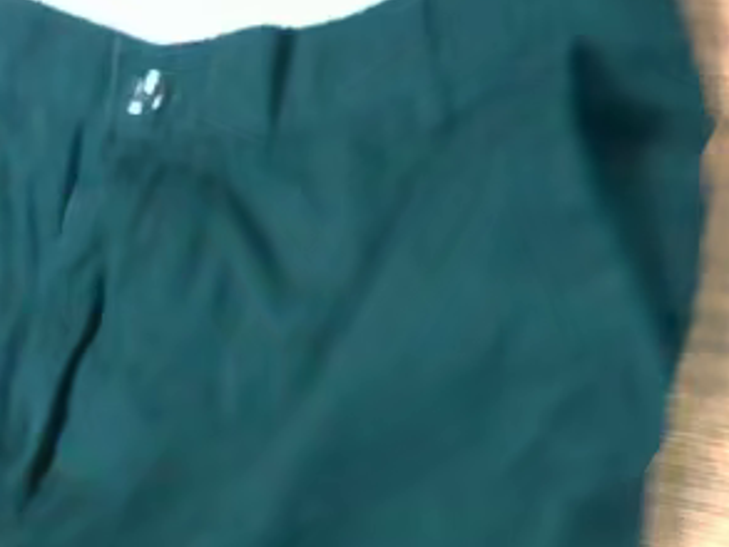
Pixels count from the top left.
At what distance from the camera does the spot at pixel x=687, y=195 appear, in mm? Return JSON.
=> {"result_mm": 235}
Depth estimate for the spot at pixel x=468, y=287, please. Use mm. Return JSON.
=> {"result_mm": 259}
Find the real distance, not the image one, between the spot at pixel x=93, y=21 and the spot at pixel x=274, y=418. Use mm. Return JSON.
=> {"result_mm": 180}
